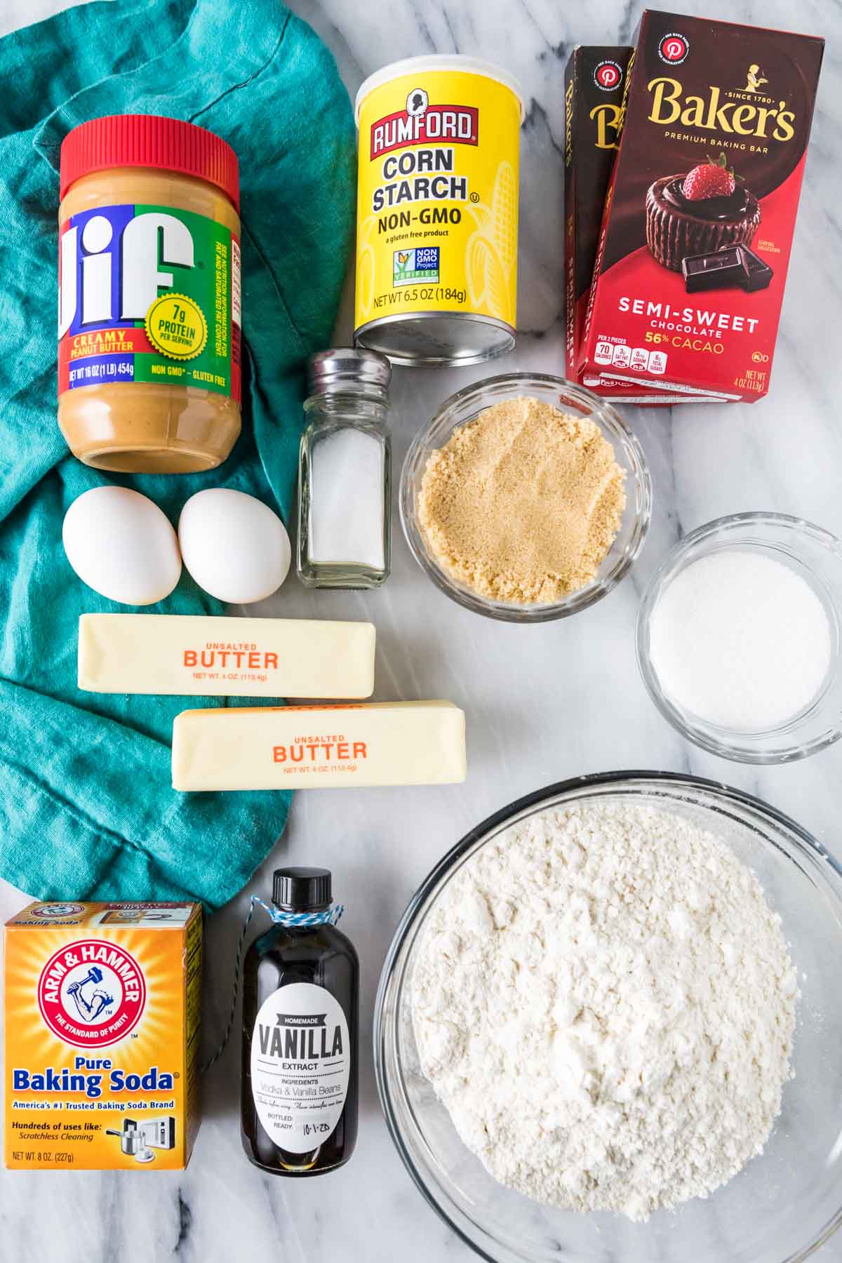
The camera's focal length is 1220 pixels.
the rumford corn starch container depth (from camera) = 48.1 centimeters
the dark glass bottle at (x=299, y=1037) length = 12.4 centimeters
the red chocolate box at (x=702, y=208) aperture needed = 7.5 centimeters
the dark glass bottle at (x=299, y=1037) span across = 4.6 centimeters
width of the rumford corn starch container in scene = 6.3 centimeters
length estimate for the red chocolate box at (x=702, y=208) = 15.1 centimeters
